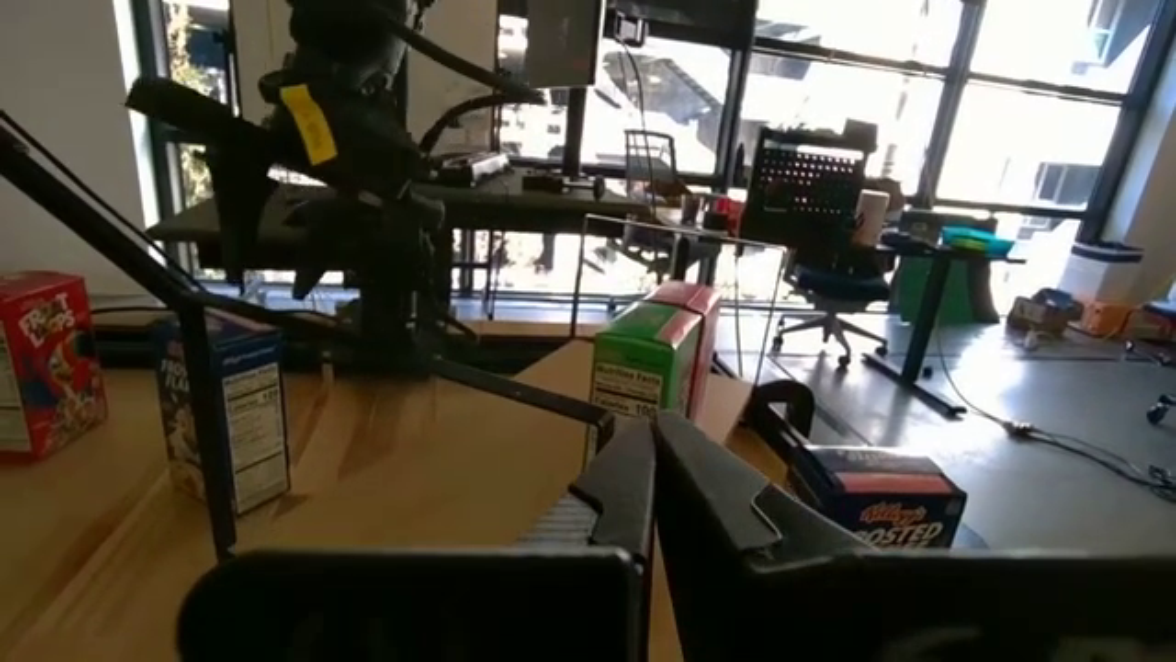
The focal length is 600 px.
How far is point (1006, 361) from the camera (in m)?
3.631
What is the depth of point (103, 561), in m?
0.344
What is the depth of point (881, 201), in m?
2.412
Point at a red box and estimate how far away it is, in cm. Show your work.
Position in the image: (50, 376)
Edges: (53, 273), (53, 451)
Span in the image = 451 − 273 = 178 px
Physical span ≈ 13.1 cm
Depth = focal length × physical span ÷ span in the image = 600 × 13.1 ÷ 178 = 44.2 cm
